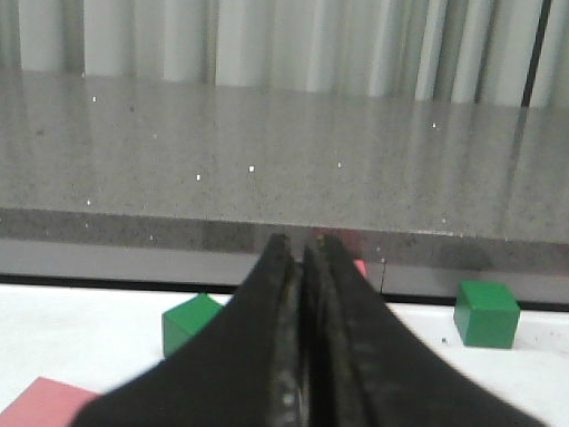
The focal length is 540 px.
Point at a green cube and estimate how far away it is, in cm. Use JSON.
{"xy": [486, 314], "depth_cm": 54.4}
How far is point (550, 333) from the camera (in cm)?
59.0
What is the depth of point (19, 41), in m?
1.179
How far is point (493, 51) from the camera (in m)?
1.187
